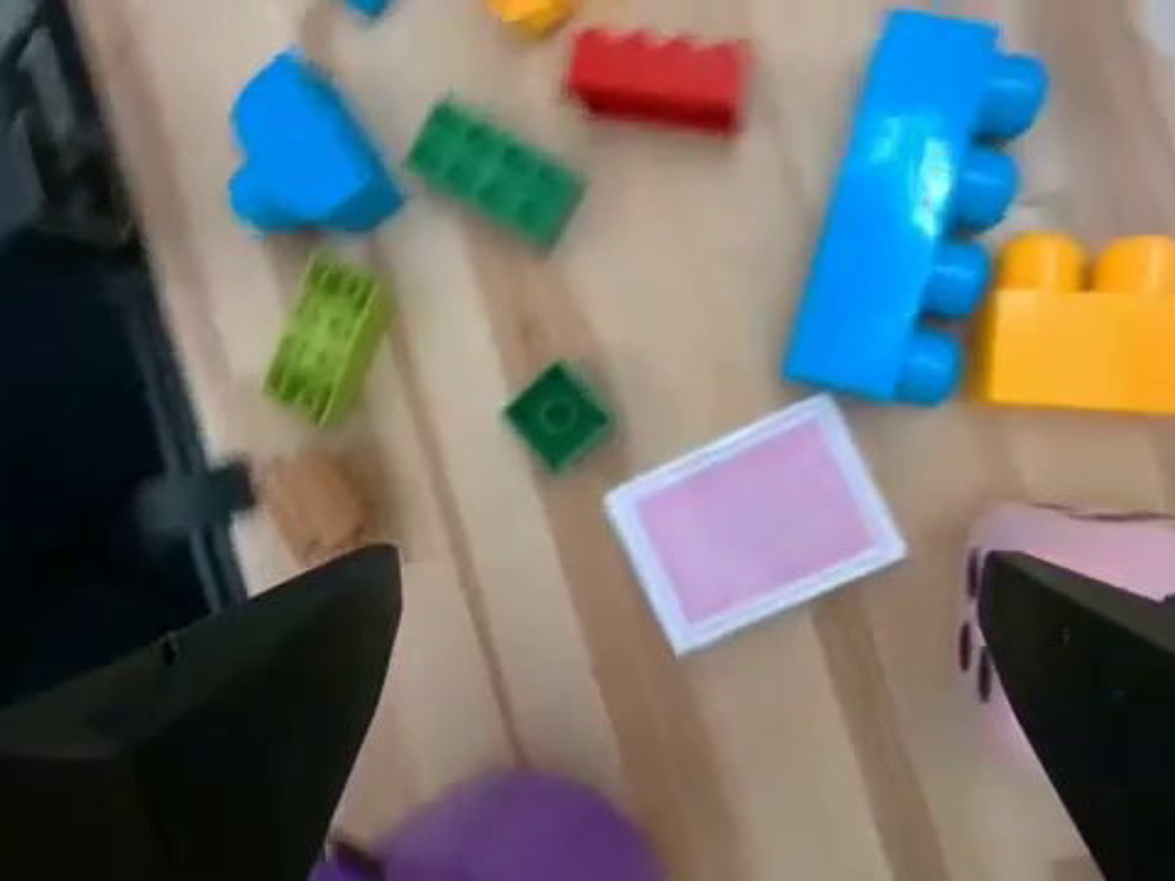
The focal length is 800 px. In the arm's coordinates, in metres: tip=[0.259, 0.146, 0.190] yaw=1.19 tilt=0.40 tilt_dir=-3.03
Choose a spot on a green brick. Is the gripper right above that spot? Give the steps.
Green brick: at (468, 157)
Where the gripper would land: (747, 493)
Gap right in the image ≈ -0.106 m
Gap up in the image ≈ 0.128 m
Image right, in the arm's axes = (cos(yaw), sin(yaw)) = (cos(1.19), sin(1.19)) = (0.372, 0.928)
Image up, in the arm's axes = (-sin(yaw), cos(yaw)) = (-0.928, 0.372)
Move = gap right × image right + gap up × image up = -0.106 × (0.372, 0.928) + 0.128 × (-0.928, 0.372) = (-0.158, -0.051) m
New position = tip + move = (0.259, 0.146) + (-0.158, -0.051) = (0.101, 0.095) m
Distance to move = √((-0.158)² + (-0.051)²) = 0.166 m
Lined up (within 0.02 m)? 0.166 ≥ 0.02, so no
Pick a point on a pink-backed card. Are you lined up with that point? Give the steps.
Pink-backed card: at (752, 524)
Where the gripper would land: (747, 493)
Gap right in the image ≈ 0.002 m
Gap up in the image ≈ -0.011 m
Image right, in the arm's axes = (cos(yaw), sin(yaw)) = (cos(1.19), sin(1.19)) = (0.372, 0.928)
Image up, in the arm's axes = (-sin(yaw), cos(yaw)) = (-0.928, 0.372)
Move = gap right × image right + gap up × image up = 0.002 × (0.372, 0.928) + (-0.011) × (-0.928, 0.372) = (0.011, -0.002) m
New position = tip + move = (0.259, 0.146) + (0.011, -0.002) = (0.270, 0.144) m
Distance to move = √(0.011² + (-0.002)²) = 0.011 m
Lined up (within 0.02 m)? 0.011 < 0.02, so yes
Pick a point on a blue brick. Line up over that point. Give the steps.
Blue brick: at (953, 94)
Where the gripper would land: (747, 493)
Gap right in the image ≈ 0.067 m
Gap up in the image ≈ 0.134 m
Image right, in the arm's axes = (cos(yaw), sin(yaw)) = (cos(1.19), sin(1.19)) = (0.372, 0.928)
Image up, in the arm's axes = (-sin(yaw), cos(yaw)) = (-0.928, 0.372)
Move = gap right × image right + gap up × image up = 0.067 × (0.372, 0.928) + 0.134 × (-0.928, 0.372) = (-0.099, 0.112) m
New position = tip + move = (0.259, 0.146) + (-0.099, 0.112) = (0.160, 0.258) m
Distance to move = √((-0.099)² + 0.112²) = 0.149 m
Lined up before moving (within 0.02 m)? 0.149 ≥ 0.02, so no
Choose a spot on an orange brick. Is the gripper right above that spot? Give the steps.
Orange brick: at (1090, 346)
Where the gripper would land: (747, 493)
Gap right in the image ≈ 0.111 m
Gap up in the image ≈ 0.051 m
Image right, in the arm's axes = (cos(yaw), sin(yaw)) = (cos(1.19), sin(1.19)) = (0.372, 0.928)
Image up, in the arm's axes = (-sin(yaw), cos(yaw)) = (-0.928, 0.372)
Move = gap right × image right + gap up × image up = 0.111 × (0.372, 0.928) + 0.051 × (-0.928, 0.372) = (-0.006, 0.122) m
New position = tip + move = (0.259, 0.146) + (-0.006, 0.122) = (0.253, 0.268) m
Distance to move = √((-0.006)² + 0.122²) = 0.122 m
Lined up (within 0.02 m)? 0.122 ≥ 0.02, so no
